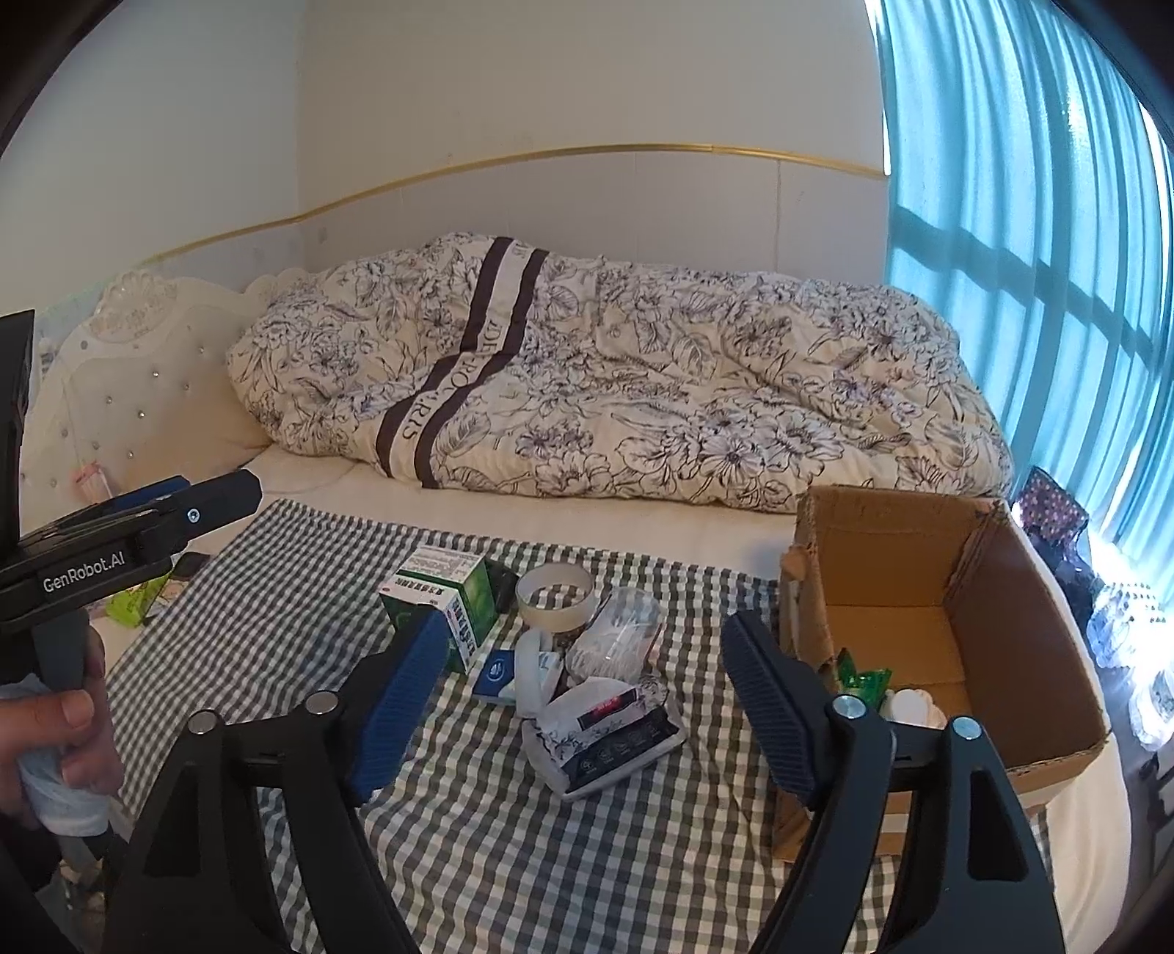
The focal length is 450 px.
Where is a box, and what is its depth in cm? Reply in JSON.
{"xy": [450, 581], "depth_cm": 38.5}
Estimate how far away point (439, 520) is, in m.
0.622
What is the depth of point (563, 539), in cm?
57.0
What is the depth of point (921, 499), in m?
0.329
